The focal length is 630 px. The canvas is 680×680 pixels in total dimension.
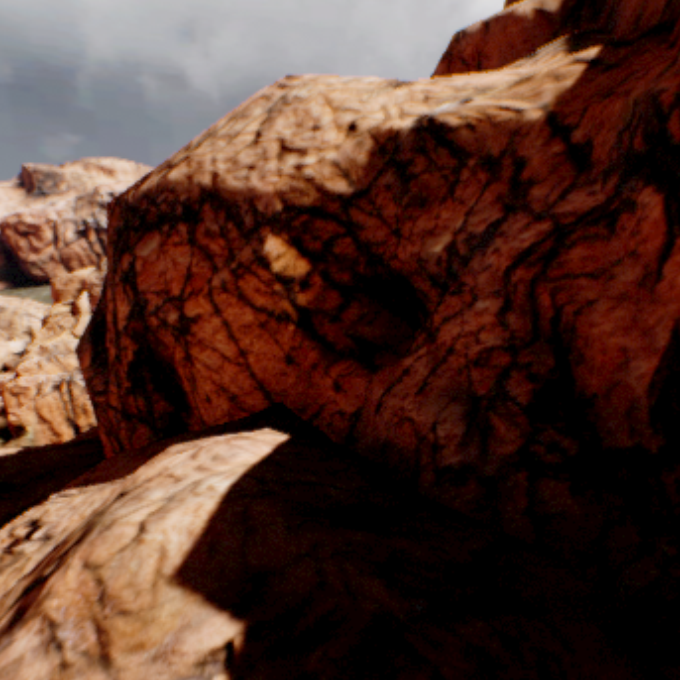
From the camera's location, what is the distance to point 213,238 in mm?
12512

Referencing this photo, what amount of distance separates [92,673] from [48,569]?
2.56 meters

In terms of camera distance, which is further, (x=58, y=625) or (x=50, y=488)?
(x=50, y=488)

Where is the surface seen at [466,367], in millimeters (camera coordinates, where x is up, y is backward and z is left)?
(-432, -9010, -1834)

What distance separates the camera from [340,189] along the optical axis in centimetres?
1152

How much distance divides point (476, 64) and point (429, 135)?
1323cm

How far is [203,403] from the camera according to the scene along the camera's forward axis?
12955 mm

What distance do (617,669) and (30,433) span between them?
49.7m

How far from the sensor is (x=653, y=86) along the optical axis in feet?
26.6

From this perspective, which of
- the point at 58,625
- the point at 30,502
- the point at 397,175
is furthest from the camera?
the point at 30,502

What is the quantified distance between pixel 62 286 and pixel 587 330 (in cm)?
6630

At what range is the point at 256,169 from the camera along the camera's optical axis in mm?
12424

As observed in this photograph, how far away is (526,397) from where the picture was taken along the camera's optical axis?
839 centimetres

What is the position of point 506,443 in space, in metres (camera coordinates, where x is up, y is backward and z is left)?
(-1.38, -8.14, -2.22)

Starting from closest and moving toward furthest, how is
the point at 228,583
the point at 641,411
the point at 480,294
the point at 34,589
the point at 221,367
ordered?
the point at 228,583
the point at 641,411
the point at 34,589
the point at 480,294
the point at 221,367

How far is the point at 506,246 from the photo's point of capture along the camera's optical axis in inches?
365

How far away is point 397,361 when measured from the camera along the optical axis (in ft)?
35.3

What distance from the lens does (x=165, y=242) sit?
13353 millimetres

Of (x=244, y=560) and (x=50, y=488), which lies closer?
(x=244, y=560)

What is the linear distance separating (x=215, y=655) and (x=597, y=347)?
5613 mm

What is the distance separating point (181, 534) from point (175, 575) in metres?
0.63

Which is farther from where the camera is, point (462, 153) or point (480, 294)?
point (462, 153)

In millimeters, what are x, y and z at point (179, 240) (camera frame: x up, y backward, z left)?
(1784, -13086, 3033)
